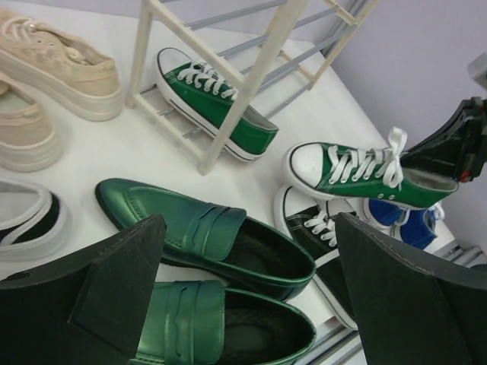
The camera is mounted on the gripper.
**Question:** In which direction, rightward or leftward from the camera, would a sideways sweep of the black sneaker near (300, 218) bring it into contact with the dark green loafer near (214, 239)?
**Answer:** leftward

**Question:** If the image were wrongly displayed as its mirror image, which way would one look from the black sneaker to find the dark green loafer, left or right?
**Answer:** right

